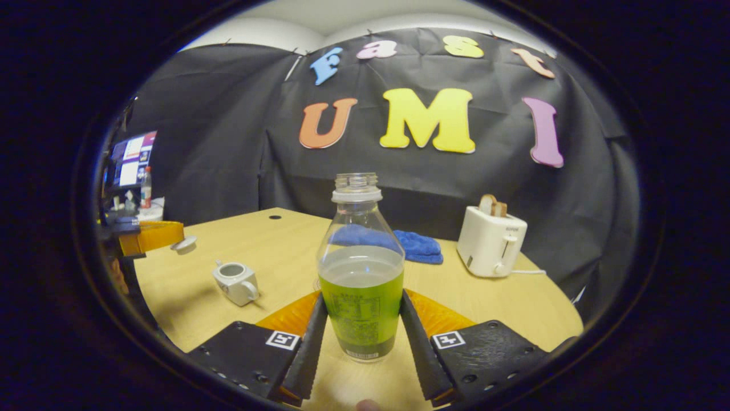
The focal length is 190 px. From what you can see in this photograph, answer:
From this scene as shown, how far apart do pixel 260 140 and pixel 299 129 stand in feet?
0.975

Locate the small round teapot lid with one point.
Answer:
(183, 244)

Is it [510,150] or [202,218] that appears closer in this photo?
[510,150]

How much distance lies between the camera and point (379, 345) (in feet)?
0.399

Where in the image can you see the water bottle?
(361, 274)

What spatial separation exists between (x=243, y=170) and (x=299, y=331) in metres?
1.164

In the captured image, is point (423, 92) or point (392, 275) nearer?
point (392, 275)

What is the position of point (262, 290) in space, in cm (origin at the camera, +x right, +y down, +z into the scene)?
(-16.6, 12.7, 26.2)

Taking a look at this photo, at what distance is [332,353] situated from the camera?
0.162 meters

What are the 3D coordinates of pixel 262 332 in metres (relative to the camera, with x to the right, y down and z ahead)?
(-0.048, 0.060, 0.066)

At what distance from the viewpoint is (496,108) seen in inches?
14.97

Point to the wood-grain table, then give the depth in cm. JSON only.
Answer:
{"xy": [274, 251], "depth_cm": 42.1}

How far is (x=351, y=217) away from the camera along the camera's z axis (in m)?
0.110

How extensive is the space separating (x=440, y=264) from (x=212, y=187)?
1217 millimetres

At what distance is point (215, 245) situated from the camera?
0.397m

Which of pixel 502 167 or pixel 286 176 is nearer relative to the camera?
pixel 502 167

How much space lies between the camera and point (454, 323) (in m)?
0.082

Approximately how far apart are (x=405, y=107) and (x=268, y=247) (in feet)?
2.332

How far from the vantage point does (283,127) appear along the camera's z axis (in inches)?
34.84

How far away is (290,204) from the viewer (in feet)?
3.036
